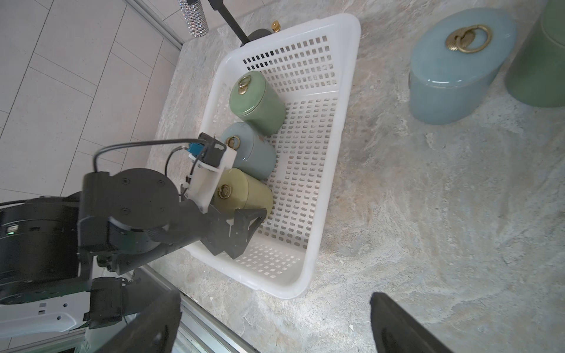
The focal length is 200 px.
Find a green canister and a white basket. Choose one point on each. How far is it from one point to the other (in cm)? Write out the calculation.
Green canister: pixel (256, 103), depth ≈ 33.8 cm
White basket: pixel (305, 58), depth ≈ 32.5 cm
Gap across the image ≈ 10.4 cm
Depth gap = 33.8 − 32.5 = 1.3 cm
Total distance = √(gap across the image² + depth gap²) = √(10.4² + 1.3²) = 10.5 cm
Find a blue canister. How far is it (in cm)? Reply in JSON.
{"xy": [460, 54], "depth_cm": 19.7}
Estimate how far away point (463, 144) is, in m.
0.25
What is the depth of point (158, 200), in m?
0.17
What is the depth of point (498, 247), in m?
0.22
